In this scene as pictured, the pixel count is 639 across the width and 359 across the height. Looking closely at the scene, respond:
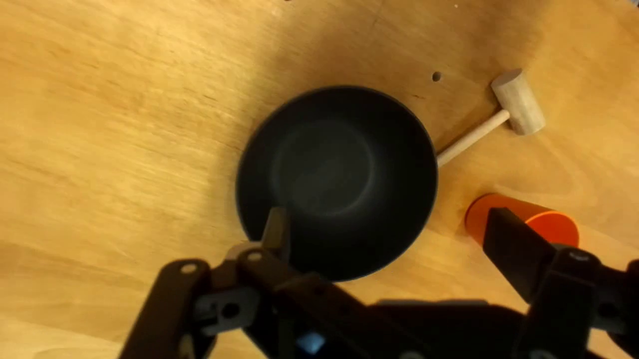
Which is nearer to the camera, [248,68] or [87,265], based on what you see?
[248,68]

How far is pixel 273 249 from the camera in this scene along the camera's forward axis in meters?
0.124

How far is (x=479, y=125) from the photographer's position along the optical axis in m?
0.380

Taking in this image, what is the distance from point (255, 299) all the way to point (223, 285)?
0.011m

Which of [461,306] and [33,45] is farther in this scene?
[33,45]

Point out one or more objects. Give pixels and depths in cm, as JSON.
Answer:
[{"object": "cup", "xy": [554, 226], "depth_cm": 35.0}]

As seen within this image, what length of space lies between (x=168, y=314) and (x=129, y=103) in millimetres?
279

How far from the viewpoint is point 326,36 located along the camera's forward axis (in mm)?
329

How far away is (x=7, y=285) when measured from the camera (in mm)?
339

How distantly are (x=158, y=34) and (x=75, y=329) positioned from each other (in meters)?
0.297

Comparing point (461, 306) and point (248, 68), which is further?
point (248, 68)

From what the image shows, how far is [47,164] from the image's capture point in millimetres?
317

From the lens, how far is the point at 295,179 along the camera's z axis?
0.354 metres

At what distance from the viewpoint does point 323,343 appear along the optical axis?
0.082 m

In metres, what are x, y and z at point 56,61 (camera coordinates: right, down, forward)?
(-0.214, -0.097, 0.297)

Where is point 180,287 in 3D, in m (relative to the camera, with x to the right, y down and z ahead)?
(-0.037, 0.029, 0.098)

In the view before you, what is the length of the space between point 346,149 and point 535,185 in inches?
8.98

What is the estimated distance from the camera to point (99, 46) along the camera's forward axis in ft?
0.982
